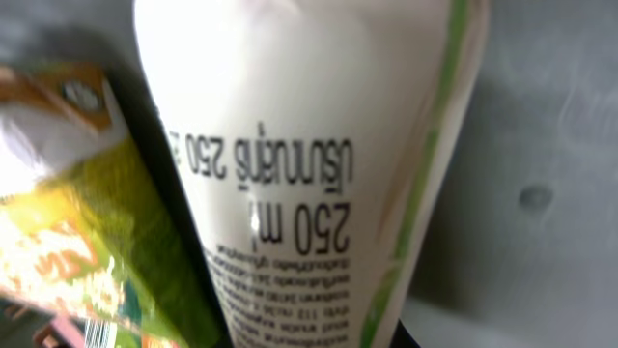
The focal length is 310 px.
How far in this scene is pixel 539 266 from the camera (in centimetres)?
8.8

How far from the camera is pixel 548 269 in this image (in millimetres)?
88

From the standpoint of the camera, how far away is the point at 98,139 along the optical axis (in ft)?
0.357

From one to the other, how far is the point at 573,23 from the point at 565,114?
19 millimetres

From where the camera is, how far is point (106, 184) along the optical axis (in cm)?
11.0

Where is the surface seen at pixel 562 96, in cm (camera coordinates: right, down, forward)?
(5.5, -1.7, 6.8)

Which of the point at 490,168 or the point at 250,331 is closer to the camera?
the point at 250,331

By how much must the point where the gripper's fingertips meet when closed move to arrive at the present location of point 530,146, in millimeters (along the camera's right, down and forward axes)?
(54, -41, -20)

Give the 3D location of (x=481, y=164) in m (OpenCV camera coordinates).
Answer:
(0.045, -0.003, 0.082)

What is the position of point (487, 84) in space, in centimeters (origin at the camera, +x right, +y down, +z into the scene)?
(4.2, -2.1, 7.3)

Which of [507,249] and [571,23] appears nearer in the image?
[571,23]

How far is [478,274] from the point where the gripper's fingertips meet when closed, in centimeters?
5.3

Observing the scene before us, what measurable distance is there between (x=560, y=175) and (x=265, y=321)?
0.076m

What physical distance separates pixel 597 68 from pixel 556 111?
0.034 ft

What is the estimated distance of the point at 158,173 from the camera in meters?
0.134

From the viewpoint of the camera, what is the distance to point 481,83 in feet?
0.240

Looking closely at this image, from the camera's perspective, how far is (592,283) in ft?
0.279

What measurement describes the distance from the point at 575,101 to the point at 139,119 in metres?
0.137

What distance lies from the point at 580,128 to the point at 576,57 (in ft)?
0.051

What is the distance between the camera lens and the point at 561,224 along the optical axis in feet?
0.264

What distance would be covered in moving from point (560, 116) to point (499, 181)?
20 millimetres

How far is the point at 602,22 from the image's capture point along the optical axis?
6.1cm

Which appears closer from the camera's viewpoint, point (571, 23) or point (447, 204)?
point (571, 23)
